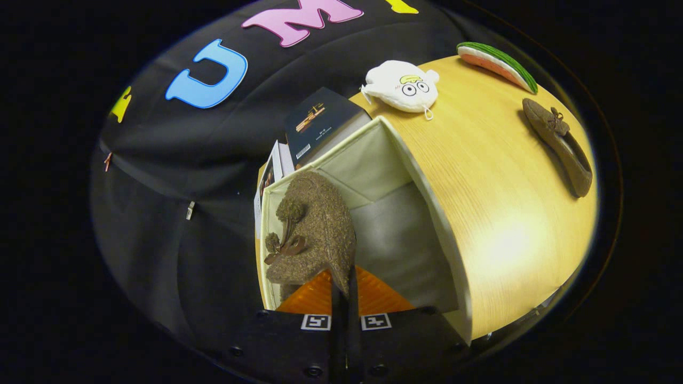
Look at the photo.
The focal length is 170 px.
Measured from the camera, the tabletop near (x=496, y=213) is 0.194 m away.
When the brown fuzzy shoe near (x=311, y=229) and the surface at (x=342, y=183) are compared by distance to the camera, the closer is the brown fuzzy shoe near (x=311, y=229).
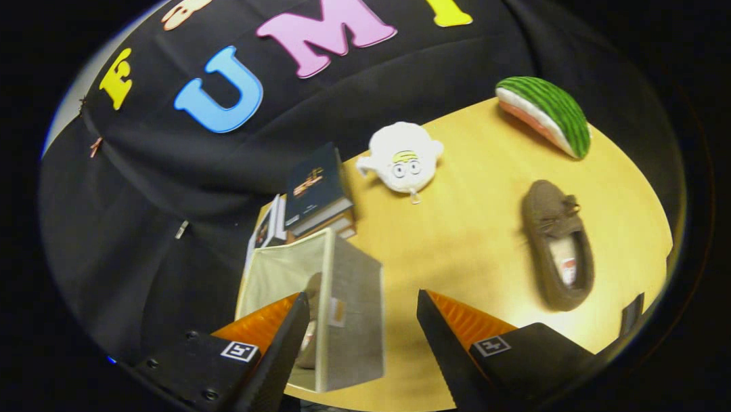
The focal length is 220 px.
Measured from the camera, the surface at (x=204, y=292) is 0.767 m away.
When the white plush toy near (x=402, y=158) and the grey fabric storage box near (x=351, y=307) are compared by distance to the camera, the closer is the grey fabric storage box.
